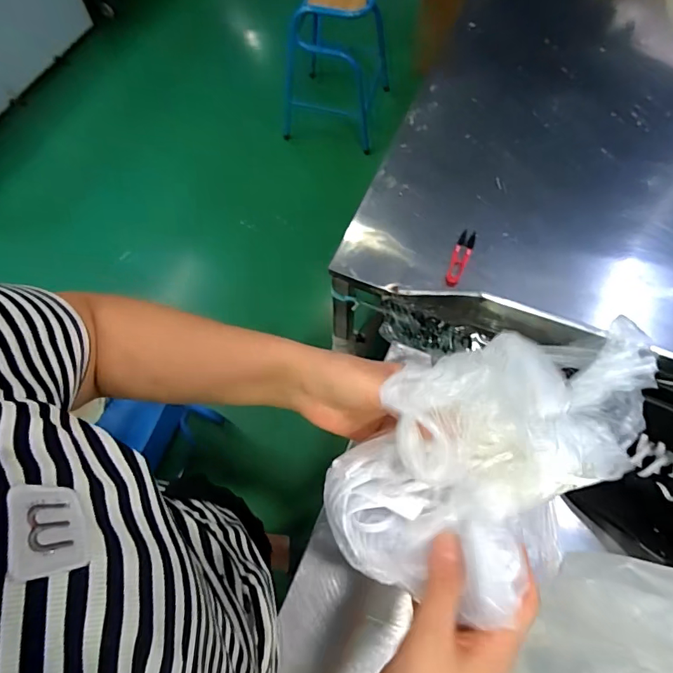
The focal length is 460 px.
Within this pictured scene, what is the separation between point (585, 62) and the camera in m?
0.87

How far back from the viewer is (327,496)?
0.32 m

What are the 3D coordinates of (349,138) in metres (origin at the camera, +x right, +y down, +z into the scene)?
(0.058, -0.878, 2.048)

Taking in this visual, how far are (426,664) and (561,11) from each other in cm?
153.5

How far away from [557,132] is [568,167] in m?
0.07

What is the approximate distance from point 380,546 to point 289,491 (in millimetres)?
1128

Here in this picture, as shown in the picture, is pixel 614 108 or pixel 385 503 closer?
pixel 385 503

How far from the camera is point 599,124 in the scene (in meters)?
0.80

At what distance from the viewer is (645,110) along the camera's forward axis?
2.695 feet

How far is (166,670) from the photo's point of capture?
213mm

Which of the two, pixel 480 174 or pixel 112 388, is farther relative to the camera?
pixel 480 174

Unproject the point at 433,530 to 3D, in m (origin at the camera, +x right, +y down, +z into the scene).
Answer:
(0.062, 0.123, 0.292)

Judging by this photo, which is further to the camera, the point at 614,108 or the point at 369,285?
the point at 614,108

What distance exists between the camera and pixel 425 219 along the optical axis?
706 mm

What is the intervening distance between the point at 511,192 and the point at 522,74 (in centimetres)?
28.5

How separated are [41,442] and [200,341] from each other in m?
0.14

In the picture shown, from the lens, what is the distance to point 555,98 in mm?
819

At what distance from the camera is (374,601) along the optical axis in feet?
1.67

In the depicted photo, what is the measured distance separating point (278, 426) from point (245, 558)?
95.8 cm

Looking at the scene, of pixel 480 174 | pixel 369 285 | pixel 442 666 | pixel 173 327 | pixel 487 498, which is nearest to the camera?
pixel 442 666

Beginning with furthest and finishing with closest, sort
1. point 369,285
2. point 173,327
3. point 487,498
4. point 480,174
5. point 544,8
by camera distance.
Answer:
point 544,8
point 480,174
point 369,285
point 173,327
point 487,498

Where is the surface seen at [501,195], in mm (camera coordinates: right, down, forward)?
(264, -225, 737)

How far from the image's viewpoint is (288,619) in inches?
19.68
